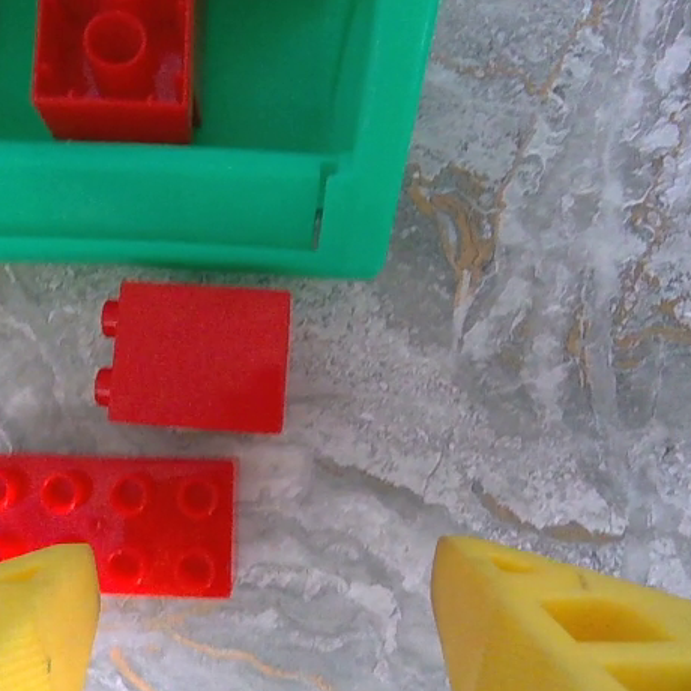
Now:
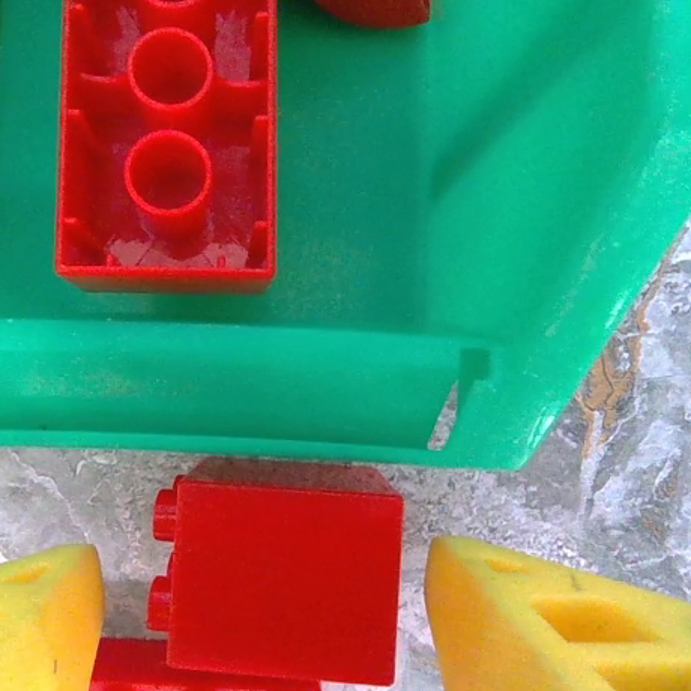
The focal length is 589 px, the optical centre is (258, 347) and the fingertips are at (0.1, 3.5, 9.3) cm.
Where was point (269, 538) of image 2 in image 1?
[188, 323]
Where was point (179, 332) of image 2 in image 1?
[122, 154]
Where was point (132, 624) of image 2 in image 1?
[89, 442]
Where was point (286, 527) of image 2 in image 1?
[201, 315]
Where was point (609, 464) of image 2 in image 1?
[475, 312]
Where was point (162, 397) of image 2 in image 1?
[111, 209]
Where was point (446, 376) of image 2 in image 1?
[312, 183]
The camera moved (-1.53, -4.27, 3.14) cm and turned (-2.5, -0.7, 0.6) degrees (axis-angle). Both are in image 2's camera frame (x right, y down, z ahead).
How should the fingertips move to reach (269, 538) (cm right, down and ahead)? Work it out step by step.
Match in image 1: (188, 323)
Lens distortion: small
Corrected for the turn = (188, 323) rotated by (2.5, 0.7, -0.6) degrees = (195, 298)
Disparity in y = 298 - 538 = -240 px
Pixels from centre = 298 - 347 = -49 px
Depth = (focal length * move down - pixels from centre * move ahead) / disparity = (589 * (-4.27) - (-49) * 3.14) / (-240) = (-2515.03 - (-153.86)) / (-240) = -2361.17 / (-240) = 9.8 cm
Right of the camera = (x - centre x) * depth / focal length = (269 - 258) * 9.8 / 589 = 0.2 cm
Down from the camera = (y - centre y) * depth / focal length = (538 - 347) * 9.8 / 589 = 3.2 cm
From the fingertips = (right, down, depth) - fingertips = (0.2, 3.2, 9.8) - (0.1, 3.5, 9.3) = (0.1, -0.3, 0.5) cm
Is that point where the fingertips would close? maybe
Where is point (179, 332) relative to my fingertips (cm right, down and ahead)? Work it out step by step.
Match in image 1: (122, 154)
Lens distortion: small
Corrected for the turn = (122, 154) rotated by (2.5, 0.7, -0.6) degrees = (125, 127)
Disparity in y = 127 - 332 = -205 px
Pixels from centre = 127 - 347 = -220 px
Depth = (focal length * move down - pixels from centre * move ahead) / disparity = (589 * (-4.27) - (-220) * 3.14) / (-205) = (-2515.03 - (-690.8)) / (-205) = -1824.23 / (-205) = 8.9 cm
Right of the camera = (x - centre x) * depth / focal length = (179 - 258) * 8.9 / 589 = -1.2 cm
Down from the camera = (y - centre y) * depth / focal length = (332 - 347) * 8.9 / 589 = -0.2 cm
From the fingertips = (right, down, depth) - fingertips = (-1.2, -0.2, 8.9) - (0.1, 3.5, 9.3) = (-1.3, -3.7, -0.4) cm
Is that point where the fingertips would close? no
